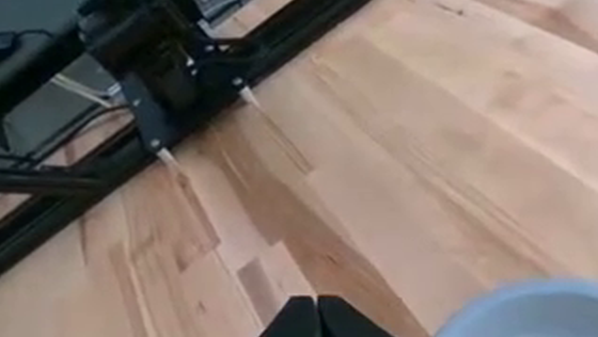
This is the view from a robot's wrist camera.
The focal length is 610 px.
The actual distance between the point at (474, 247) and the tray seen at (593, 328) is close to 9.5 centimetres.
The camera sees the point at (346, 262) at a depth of 43.9 centimetres.
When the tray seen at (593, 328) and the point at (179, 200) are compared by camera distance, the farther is the point at (179, 200).
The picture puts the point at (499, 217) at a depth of 40.7 centimetres.
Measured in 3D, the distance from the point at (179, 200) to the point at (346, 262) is 21.4 centimetres.
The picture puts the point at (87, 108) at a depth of 83.2 centimetres.
